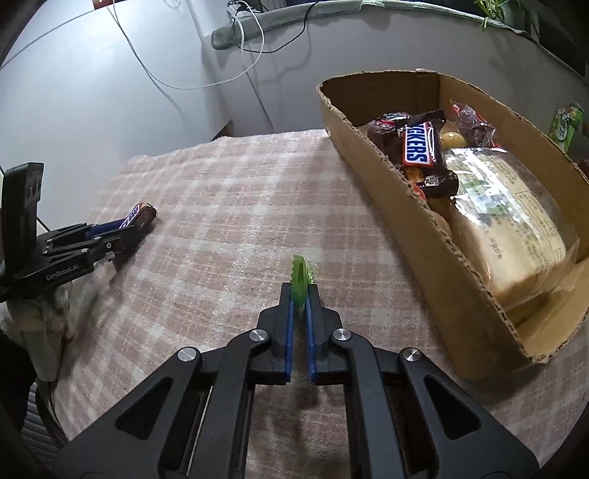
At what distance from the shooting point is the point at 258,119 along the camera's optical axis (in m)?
0.661

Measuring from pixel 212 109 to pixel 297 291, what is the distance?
667mm

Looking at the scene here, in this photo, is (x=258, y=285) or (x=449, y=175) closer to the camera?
(x=449, y=175)

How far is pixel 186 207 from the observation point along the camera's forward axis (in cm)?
20.8

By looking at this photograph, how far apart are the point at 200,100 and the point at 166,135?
0.171 metres

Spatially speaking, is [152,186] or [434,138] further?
[152,186]

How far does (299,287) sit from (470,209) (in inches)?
4.02

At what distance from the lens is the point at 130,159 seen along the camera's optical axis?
1.141ft

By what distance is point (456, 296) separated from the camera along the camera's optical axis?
0.066 metres

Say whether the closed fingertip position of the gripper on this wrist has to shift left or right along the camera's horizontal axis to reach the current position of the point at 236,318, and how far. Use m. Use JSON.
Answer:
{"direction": "left", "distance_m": 0.037}

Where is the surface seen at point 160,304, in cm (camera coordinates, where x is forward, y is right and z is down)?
(14.5, -10.3, 5.5)

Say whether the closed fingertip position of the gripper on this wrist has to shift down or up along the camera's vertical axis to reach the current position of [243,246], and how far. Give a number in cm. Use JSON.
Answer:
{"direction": "up", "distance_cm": 2.7}

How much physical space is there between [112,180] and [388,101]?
1.549 ft

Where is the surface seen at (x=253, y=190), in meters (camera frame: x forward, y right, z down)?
(0.200, -0.038, -0.038)

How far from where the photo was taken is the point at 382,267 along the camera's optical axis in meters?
0.130

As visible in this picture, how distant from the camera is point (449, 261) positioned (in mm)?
65

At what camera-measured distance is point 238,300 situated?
5.38 inches

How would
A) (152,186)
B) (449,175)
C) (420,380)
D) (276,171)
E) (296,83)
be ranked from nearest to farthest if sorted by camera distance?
(420,380), (449,175), (276,171), (152,186), (296,83)

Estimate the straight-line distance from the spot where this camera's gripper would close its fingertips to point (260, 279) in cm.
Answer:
2.8

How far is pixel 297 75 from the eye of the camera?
20.32 inches

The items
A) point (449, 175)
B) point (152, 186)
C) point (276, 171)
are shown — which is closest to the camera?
point (449, 175)

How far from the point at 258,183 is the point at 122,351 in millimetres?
191

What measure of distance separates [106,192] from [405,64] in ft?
2.352

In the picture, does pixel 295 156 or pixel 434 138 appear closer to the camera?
pixel 434 138

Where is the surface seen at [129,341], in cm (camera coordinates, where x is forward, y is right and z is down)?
(12.6, -13.0, 8.4)

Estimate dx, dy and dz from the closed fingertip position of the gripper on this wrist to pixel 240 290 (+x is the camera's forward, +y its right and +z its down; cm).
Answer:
(1.1, -3.7, 0.1)

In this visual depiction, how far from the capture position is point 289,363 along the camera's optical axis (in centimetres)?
7.0
